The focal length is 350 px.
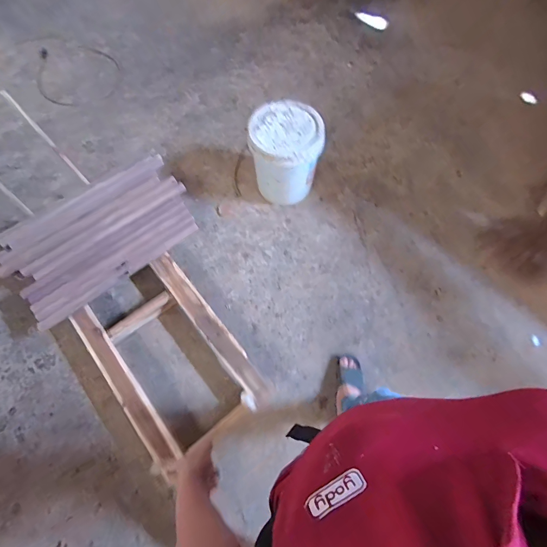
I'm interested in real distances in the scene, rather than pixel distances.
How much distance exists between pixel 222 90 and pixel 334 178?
929mm

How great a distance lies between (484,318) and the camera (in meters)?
1.390

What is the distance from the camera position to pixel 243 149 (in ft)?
5.883

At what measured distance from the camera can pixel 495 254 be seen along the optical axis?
147.5cm

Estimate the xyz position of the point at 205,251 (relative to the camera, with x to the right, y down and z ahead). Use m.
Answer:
(-0.304, -0.099, 1.555)

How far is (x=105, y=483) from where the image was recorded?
1.197 m

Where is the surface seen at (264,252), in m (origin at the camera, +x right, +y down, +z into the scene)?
(-0.042, -0.095, 1.532)

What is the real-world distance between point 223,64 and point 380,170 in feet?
3.884

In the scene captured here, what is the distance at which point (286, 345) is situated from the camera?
4.434 feet

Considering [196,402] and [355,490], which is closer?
[355,490]

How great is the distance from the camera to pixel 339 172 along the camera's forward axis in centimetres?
170.7

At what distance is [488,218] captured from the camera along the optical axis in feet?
4.860

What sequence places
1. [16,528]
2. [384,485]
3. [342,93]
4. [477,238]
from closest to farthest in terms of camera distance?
[384,485]
[16,528]
[477,238]
[342,93]

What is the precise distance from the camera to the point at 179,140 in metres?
1.805

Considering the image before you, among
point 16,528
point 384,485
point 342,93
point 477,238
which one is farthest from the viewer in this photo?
point 342,93

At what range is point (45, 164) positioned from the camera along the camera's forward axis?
1807 mm

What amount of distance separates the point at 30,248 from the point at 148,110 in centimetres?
104.6

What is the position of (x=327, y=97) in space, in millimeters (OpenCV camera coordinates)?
(298, -972, 1906)

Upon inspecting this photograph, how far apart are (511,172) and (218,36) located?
1.894 m

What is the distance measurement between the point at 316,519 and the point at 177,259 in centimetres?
141.1

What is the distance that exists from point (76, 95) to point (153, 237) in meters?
1.194

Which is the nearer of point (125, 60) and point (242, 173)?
point (242, 173)

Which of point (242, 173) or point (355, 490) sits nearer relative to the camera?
point (355, 490)
